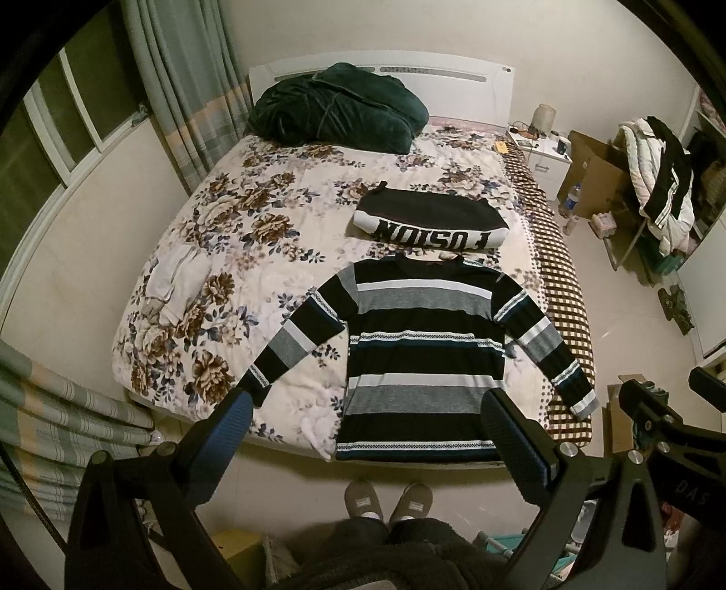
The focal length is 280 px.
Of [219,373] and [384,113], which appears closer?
[219,373]

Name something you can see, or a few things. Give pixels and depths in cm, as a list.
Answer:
- floral quilted bedspread (218, 236): 114.5 cm

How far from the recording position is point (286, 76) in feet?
4.844

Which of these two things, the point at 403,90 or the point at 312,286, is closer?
the point at 312,286

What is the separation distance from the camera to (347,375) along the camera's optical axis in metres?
0.754

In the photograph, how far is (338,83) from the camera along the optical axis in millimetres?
1310

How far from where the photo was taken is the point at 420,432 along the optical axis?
64.0 centimetres

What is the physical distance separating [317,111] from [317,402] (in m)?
1.530

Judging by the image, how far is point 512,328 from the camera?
731 mm

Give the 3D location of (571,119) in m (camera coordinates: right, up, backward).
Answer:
(1.796, 1.662, -1.524)

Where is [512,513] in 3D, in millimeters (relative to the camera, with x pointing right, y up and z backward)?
(749, -1040, -1011)

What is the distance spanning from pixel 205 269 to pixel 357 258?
621mm

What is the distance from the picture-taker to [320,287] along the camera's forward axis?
3.056 feet

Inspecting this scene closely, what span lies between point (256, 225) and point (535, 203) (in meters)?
1.274

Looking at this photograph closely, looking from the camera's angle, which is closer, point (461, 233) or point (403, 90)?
point (461, 233)

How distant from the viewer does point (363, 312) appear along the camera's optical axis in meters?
0.871

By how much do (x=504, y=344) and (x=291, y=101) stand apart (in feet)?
5.589

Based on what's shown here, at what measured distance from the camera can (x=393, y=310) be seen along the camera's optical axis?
2.772ft
